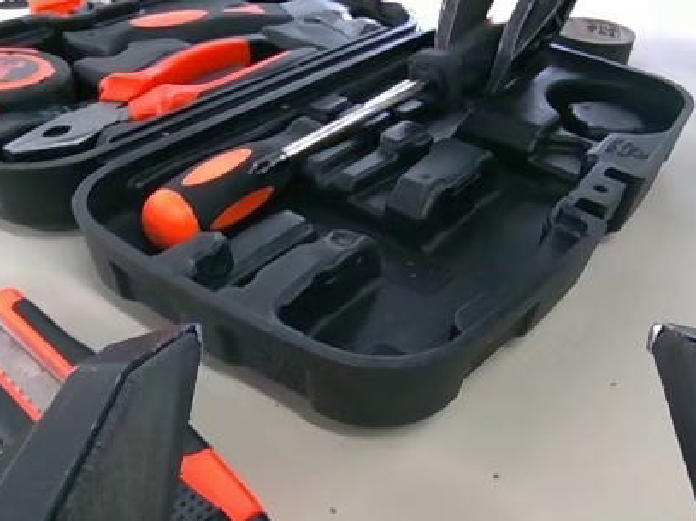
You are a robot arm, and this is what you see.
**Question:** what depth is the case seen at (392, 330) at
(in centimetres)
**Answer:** 20

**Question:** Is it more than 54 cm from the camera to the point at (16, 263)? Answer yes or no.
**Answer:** No

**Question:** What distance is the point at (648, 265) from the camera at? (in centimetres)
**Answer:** 24

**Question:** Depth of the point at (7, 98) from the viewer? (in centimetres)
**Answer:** 27

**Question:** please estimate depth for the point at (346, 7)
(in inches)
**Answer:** 15

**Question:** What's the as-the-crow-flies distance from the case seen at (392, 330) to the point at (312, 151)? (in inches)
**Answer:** 3

